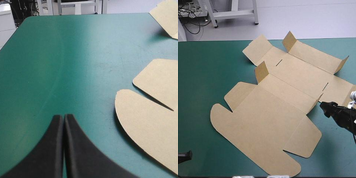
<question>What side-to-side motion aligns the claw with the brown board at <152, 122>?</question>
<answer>0.152 m to the right.</answer>
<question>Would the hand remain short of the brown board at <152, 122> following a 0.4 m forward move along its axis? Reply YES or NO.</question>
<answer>NO.</answer>
